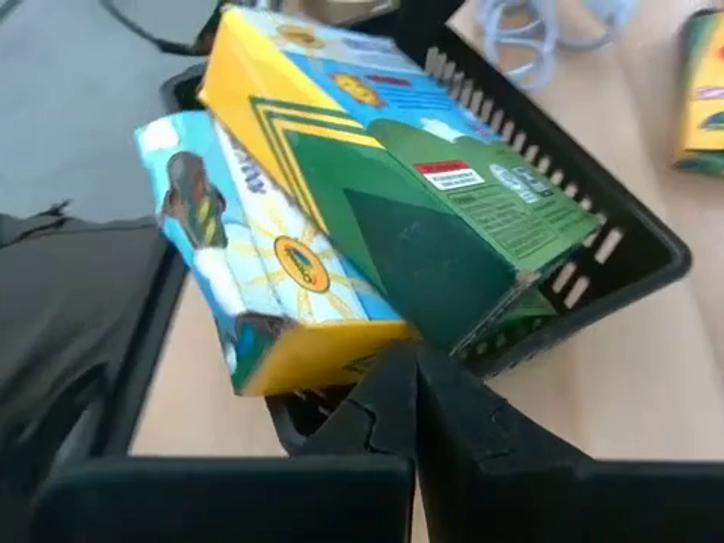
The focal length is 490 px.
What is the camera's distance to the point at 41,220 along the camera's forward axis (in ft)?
1.650

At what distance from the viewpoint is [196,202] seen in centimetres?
11.4

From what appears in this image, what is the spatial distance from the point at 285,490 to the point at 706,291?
19.2cm

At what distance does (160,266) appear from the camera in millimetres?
199

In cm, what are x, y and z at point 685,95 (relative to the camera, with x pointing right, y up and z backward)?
(14.5, 7.8, -21.3)

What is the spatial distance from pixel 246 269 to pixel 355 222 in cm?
2.6

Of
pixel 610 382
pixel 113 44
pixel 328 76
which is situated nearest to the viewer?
pixel 328 76

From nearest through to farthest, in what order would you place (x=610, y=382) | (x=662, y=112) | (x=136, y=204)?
(x=610, y=382)
(x=662, y=112)
(x=136, y=204)

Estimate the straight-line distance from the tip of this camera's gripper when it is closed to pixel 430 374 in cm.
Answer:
2.4

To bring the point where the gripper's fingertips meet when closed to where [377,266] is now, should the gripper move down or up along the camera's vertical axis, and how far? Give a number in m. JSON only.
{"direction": "up", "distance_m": 0.020}

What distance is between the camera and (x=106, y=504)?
0.035m

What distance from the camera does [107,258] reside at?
1.552 ft

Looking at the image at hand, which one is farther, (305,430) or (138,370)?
(138,370)

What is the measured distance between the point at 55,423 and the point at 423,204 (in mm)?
138

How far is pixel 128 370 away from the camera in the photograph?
7.17 inches

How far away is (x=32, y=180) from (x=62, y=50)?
2.400ft

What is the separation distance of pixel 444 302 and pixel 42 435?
5.17 inches

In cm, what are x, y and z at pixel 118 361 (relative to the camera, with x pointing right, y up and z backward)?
(-9.1, -3.4, -18.4)

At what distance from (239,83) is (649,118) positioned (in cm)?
19.8

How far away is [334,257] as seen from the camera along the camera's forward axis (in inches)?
4.42

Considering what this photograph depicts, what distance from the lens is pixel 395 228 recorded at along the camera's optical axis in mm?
106

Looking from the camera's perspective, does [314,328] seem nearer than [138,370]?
Yes

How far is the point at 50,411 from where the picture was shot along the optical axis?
0.514ft

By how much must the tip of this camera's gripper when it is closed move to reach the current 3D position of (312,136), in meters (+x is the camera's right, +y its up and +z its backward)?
(-0.024, 0.050, -0.004)

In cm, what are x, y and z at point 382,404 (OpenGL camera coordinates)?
(0.3, -2.0, -7.3)

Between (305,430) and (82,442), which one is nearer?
(305,430)

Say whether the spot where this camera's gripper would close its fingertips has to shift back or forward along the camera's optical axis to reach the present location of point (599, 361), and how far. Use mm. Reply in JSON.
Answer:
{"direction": "forward", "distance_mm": 56}
